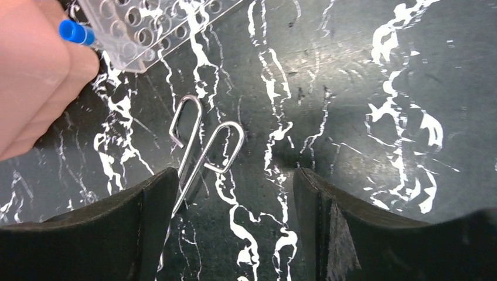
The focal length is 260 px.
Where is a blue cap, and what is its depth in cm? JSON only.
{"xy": [77, 33], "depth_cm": 15.9}
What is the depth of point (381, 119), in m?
0.197
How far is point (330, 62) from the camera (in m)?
0.200
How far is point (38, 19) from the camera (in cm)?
20.2
